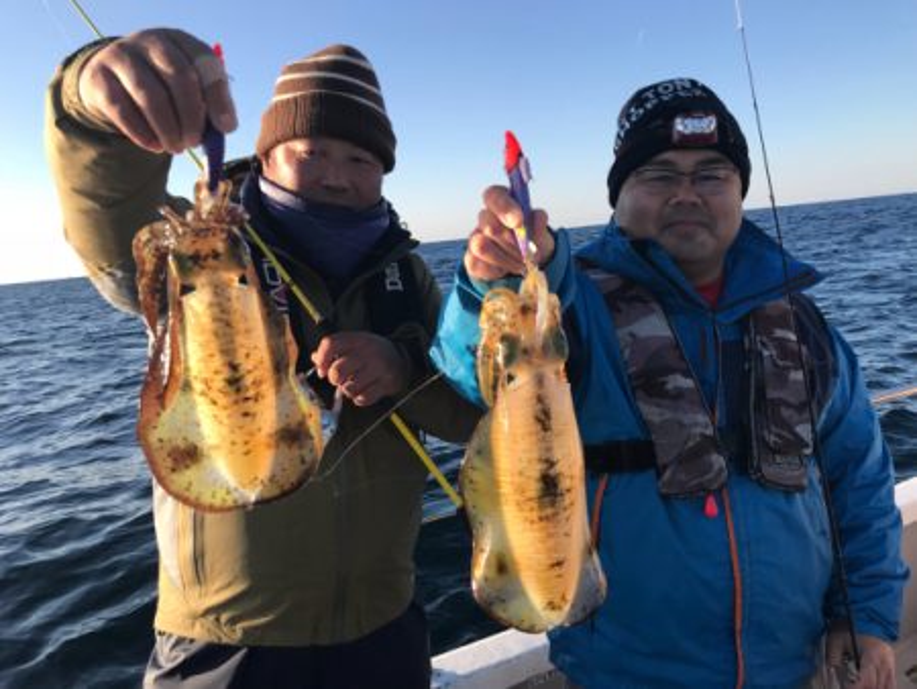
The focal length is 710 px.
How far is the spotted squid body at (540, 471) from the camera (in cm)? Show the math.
Edge pixels: (492, 289), (547, 631)
True span ≈ 28.4 cm
Span in the image = √((547 - 492)² + (631 - 289)²) = 346 px
Depth = focal length × true span / span in the image = 710 × 28.4 / 346 = 58.3 cm
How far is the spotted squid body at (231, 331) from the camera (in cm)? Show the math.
Edge pixels: (165, 207), (274, 498)
True span ≈ 22.7 cm
Span in the image = √((274 - 165)² + (498 - 207)²) = 311 px
Depth = focal length × true span / span in the image = 710 × 22.7 / 311 = 51.8 cm
